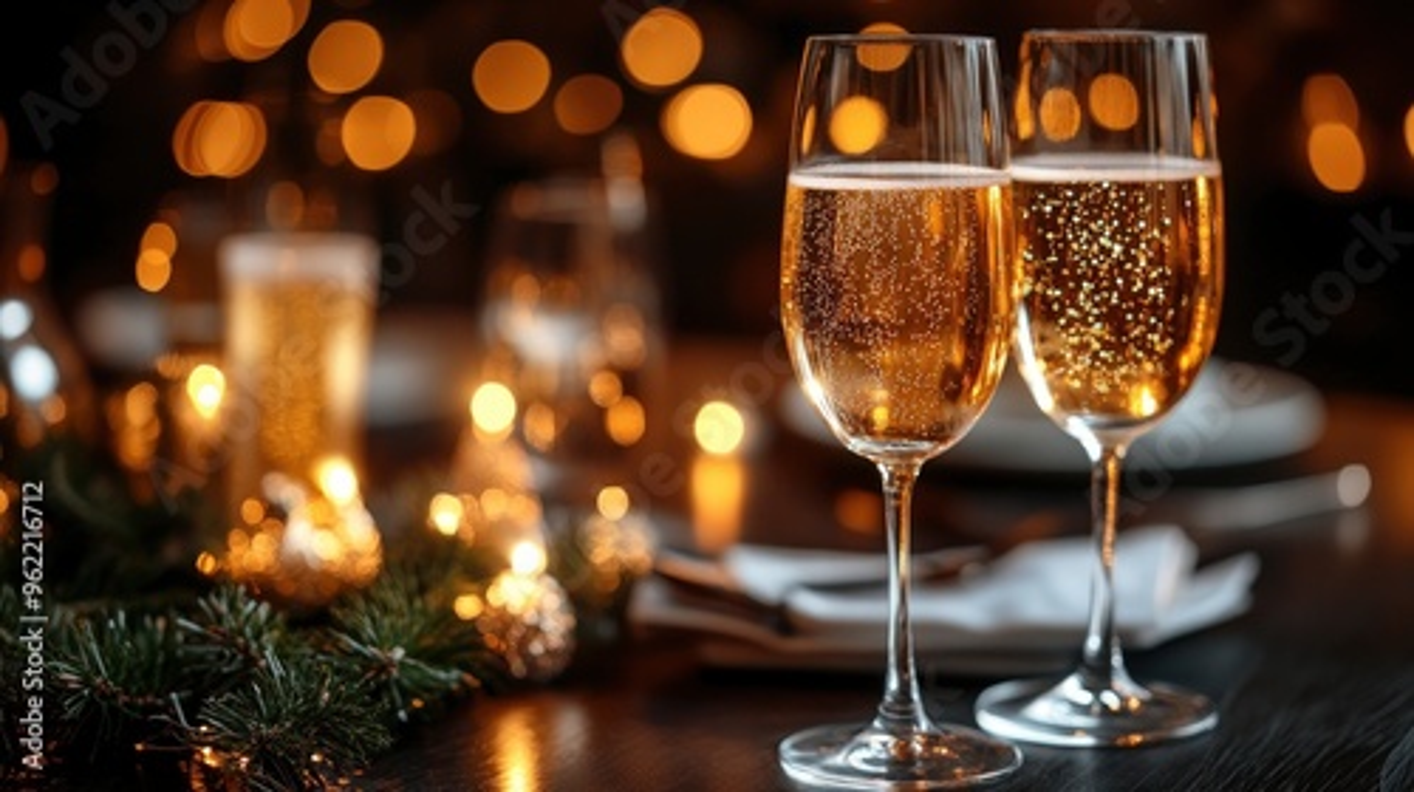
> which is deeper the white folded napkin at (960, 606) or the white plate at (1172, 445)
white plate
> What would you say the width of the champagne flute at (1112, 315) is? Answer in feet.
0.2
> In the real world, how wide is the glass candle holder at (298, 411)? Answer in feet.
0.2
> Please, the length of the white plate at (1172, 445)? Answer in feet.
0.8
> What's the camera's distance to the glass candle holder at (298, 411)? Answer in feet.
4.7
